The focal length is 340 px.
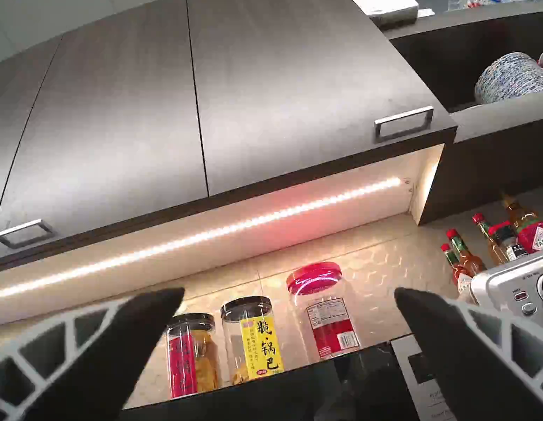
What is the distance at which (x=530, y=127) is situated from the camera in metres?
0.614

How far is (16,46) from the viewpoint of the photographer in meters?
1.647

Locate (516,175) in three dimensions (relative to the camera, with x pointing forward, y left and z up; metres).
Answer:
(0.755, -0.592, 0.084)

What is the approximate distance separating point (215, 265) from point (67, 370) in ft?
2.574

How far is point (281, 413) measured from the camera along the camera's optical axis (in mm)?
344

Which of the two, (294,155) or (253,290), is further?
(253,290)

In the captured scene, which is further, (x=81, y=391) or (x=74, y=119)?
(x=74, y=119)

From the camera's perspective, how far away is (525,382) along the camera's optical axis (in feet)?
0.182

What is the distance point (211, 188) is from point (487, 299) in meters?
0.443

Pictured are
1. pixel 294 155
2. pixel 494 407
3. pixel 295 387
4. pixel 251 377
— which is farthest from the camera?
pixel 294 155

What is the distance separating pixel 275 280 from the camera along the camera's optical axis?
2.707 ft

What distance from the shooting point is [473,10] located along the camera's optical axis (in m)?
0.837

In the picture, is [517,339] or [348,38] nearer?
[517,339]

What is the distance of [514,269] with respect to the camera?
385 mm

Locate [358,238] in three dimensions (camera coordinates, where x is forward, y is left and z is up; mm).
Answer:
(857, -221, -71)

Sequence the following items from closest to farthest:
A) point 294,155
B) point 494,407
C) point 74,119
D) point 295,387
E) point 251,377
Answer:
point 494,407
point 295,387
point 251,377
point 294,155
point 74,119

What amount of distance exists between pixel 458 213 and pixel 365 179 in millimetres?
340

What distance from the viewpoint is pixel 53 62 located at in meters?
0.973

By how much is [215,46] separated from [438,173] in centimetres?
61.1

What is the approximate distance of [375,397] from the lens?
334 mm

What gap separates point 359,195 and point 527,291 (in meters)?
0.414

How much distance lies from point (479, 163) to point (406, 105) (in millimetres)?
222

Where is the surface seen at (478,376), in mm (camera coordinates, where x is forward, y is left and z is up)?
(69, -46, -37)
